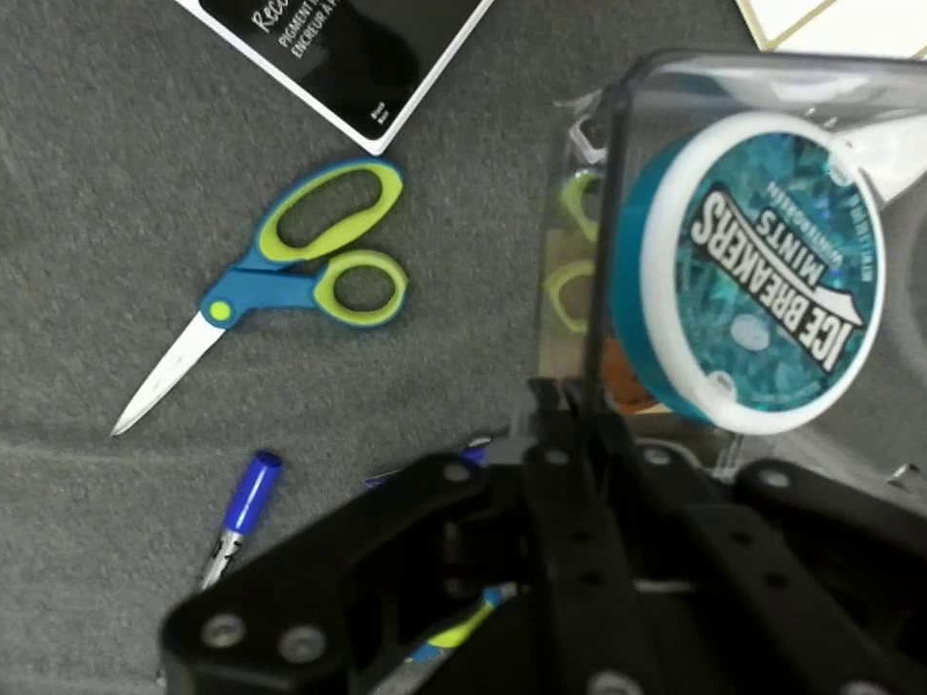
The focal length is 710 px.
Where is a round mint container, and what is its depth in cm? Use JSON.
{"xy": [749, 244], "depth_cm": 15.3}
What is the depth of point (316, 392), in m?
0.393
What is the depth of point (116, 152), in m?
0.342
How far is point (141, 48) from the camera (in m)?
0.330
